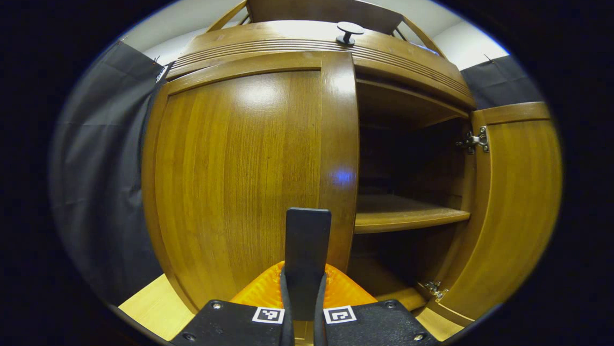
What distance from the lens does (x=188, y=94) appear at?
0.171m

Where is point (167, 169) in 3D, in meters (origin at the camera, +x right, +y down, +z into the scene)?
(-0.182, -0.007, 0.172)

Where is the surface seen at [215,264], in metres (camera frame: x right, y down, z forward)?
(-0.115, 0.131, 0.167)

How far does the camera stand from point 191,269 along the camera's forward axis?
0.555 feet

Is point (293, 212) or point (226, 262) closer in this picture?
point (293, 212)

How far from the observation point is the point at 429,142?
1.158 ft

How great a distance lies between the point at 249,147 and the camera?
0.540ft

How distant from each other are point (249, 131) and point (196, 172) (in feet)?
0.274

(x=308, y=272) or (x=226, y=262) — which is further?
(x=226, y=262)

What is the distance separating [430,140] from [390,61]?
26.2cm

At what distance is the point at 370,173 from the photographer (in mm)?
504

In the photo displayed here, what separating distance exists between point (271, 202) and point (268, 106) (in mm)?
111

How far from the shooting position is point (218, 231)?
16.7cm

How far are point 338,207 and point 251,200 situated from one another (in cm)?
8.5

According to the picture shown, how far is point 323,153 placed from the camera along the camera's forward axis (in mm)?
153

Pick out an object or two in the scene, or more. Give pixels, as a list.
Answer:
- round knob [347, 30]
- shelf [407, 217]
- wooden shoe cabinet [315, 37]

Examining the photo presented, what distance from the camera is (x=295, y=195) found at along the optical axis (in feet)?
0.517
